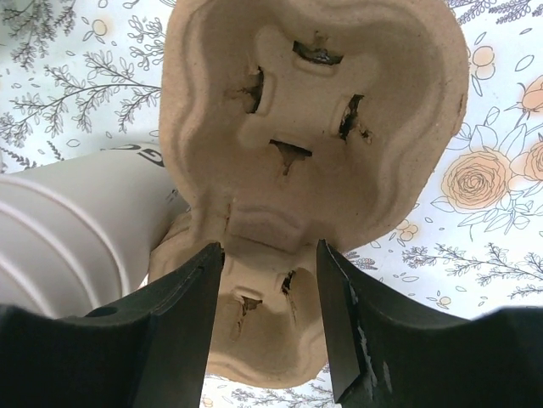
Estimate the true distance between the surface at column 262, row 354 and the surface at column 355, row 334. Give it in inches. Measured in 3D, the distance from the surface at column 262, row 354 to the surface at column 355, row 334 is 5.5 inches.
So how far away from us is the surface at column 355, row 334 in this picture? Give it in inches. The surface at column 355, row 334 has a depth from the camera of 3.2 inches.
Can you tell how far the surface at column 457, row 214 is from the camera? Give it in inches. The distance from the camera to the surface at column 457, row 214 is 8.5 inches.
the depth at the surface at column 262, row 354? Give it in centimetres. The z-distance from the camera to the surface at column 262, row 354 is 20.3 centimetres.
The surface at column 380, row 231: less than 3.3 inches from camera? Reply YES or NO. NO
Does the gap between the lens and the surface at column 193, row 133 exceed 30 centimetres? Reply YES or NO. NO
